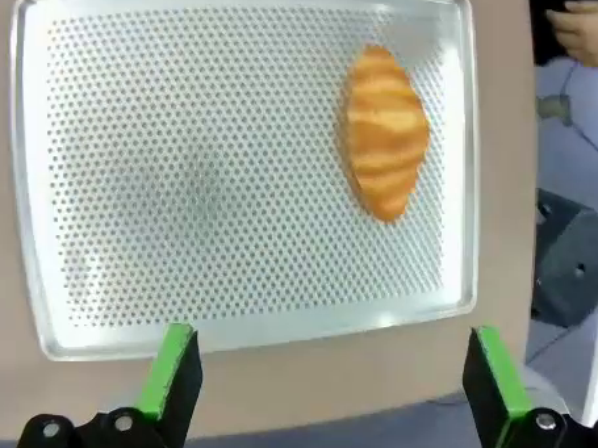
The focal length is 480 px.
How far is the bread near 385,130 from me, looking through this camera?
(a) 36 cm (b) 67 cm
a
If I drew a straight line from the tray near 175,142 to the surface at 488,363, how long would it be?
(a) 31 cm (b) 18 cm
a
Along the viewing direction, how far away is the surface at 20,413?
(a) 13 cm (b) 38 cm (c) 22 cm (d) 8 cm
b
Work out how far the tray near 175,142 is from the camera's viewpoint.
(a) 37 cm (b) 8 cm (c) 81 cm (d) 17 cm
a
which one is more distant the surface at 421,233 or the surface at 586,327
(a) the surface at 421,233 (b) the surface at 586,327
b
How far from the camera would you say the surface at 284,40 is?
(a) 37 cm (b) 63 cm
a
